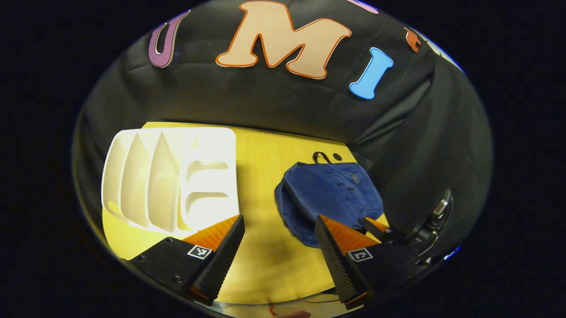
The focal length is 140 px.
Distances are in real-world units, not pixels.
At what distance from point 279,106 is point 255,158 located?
229 mm

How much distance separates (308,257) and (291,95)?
56.6cm

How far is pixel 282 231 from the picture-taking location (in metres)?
0.352

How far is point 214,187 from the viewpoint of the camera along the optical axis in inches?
8.92

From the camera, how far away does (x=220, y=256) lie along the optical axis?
0.067 metres

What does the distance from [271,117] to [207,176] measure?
369 millimetres

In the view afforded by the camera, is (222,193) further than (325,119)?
No

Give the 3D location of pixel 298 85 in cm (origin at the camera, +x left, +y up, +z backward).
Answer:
(-4.9, 27.4, -38.4)

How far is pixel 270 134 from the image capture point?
0.622 metres

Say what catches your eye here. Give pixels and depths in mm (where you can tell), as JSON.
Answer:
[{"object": "blue schoolbag", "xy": [329, 198]}, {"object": "yellow wooden table", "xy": [265, 264], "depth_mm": 268}, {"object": "white bookshelf", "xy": [177, 185], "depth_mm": 330}]

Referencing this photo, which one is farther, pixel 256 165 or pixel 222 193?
pixel 256 165

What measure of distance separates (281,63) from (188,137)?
333 mm

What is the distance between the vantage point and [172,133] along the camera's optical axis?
0.251 m

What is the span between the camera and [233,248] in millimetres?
94

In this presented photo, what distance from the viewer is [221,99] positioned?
399mm

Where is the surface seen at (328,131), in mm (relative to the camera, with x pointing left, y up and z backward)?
(-217, 163, -631)

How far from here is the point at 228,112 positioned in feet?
1.509

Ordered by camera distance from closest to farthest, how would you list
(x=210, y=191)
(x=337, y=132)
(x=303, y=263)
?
(x=210, y=191)
(x=303, y=263)
(x=337, y=132)
